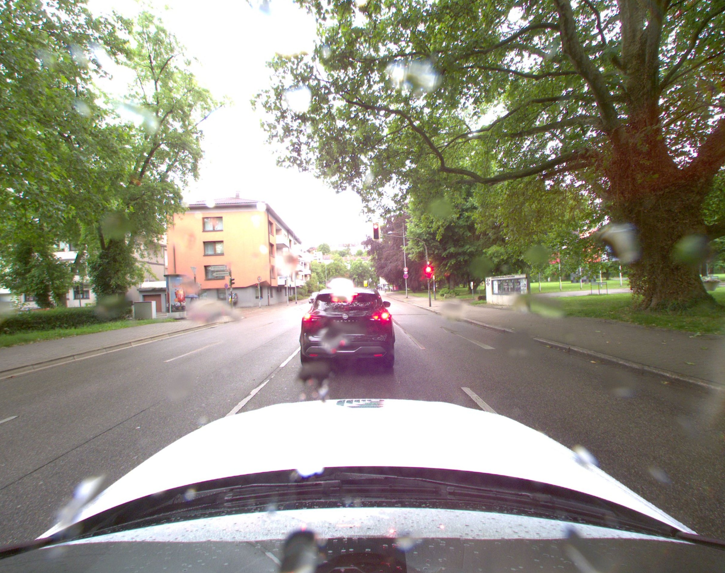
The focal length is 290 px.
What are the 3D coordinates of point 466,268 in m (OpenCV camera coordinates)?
(11.75, -1.96, 33.38)

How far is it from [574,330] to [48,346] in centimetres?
1629

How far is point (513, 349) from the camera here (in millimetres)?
7367

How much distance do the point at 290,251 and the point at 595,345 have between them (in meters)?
46.9

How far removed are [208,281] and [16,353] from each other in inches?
1038

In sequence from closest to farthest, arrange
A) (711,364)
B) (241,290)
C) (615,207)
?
(711,364) → (615,207) → (241,290)

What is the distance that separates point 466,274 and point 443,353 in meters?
28.6

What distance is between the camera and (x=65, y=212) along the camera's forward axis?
766 cm

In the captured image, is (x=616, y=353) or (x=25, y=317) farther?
(x=25, y=317)

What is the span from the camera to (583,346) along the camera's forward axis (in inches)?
267

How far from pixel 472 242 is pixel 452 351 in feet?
89.5

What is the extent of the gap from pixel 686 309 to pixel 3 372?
59.1 feet

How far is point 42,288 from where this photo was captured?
17.7 metres

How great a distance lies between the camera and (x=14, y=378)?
633cm

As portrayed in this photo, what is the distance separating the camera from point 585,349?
21.4 feet

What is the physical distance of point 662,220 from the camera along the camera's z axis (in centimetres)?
948

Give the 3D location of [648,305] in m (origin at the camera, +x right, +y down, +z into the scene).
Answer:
(9.62, 0.63, 10.10)

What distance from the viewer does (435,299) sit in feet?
101

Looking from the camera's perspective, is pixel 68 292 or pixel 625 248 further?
pixel 68 292

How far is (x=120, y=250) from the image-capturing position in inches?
654

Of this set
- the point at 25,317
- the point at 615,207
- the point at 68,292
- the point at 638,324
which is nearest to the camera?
the point at 638,324

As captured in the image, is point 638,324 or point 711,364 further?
point 638,324

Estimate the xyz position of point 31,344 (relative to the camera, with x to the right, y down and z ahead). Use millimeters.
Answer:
(-11224, 1937, 9649)
